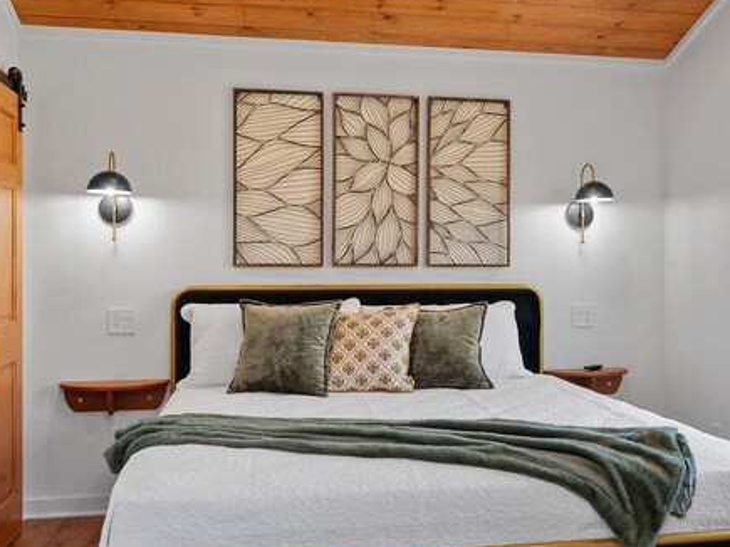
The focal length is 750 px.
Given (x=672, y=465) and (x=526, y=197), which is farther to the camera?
(x=526, y=197)

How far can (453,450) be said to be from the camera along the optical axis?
2.17 m

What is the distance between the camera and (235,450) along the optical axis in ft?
7.43

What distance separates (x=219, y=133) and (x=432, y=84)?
119cm

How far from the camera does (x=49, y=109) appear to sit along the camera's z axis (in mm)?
3934

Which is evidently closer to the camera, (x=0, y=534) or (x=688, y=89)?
(x=0, y=534)

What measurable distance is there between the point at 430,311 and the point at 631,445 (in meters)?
1.64

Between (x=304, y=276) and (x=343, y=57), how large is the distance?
1.19 m

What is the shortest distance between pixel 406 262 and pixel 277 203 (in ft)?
2.50

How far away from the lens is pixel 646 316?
434cm

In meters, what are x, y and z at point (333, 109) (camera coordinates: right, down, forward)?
(-0.17, -0.88, 4.11)

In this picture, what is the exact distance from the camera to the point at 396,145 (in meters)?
4.15

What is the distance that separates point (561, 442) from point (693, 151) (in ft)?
8.34

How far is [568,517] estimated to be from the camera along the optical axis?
79.5 inches

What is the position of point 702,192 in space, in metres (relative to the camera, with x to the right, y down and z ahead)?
(1.83, -0.44, 4.01)

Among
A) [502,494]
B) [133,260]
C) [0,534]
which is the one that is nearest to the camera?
[502,494]

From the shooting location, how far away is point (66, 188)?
154 inches

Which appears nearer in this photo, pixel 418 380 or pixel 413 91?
pixel 418 380

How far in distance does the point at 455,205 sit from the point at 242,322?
4.41 ft

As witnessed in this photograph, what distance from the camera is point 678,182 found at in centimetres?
425

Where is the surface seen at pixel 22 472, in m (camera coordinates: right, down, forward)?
(-1.70, 0.99, 3.83)

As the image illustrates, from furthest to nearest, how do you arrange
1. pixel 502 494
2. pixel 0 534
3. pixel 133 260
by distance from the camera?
pixel 133 260 > pixel 0 534 > pixel 502 494

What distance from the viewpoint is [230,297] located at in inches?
157
